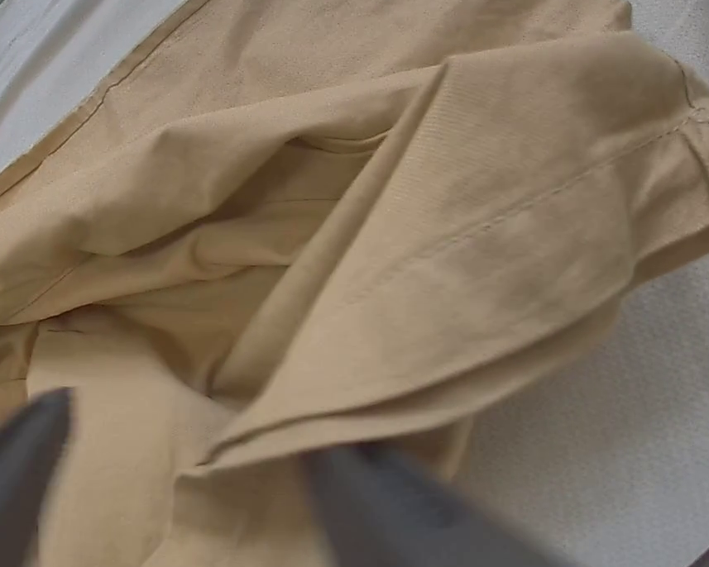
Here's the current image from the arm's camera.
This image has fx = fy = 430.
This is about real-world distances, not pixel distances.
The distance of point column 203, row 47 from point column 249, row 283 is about 17.2 cm.
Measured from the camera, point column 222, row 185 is 11.4 cm away.
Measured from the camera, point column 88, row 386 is 14.5 cm away.
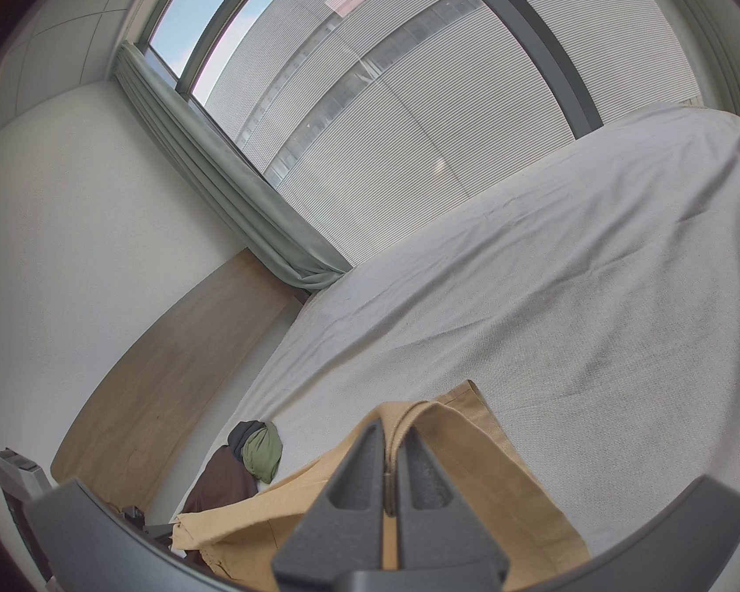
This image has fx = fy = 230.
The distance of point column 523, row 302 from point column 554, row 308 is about 4.6 cm.
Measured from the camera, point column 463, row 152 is 81.1 cm away.
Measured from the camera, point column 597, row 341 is 15.7 cm away.
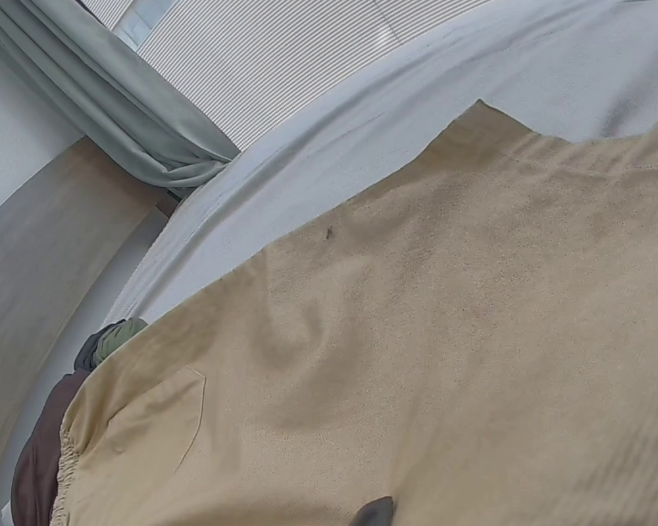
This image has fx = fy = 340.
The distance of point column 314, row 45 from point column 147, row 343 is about 113.3 cm.
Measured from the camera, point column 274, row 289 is 22.3 cm away.
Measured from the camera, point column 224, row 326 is 24.0 cm away.
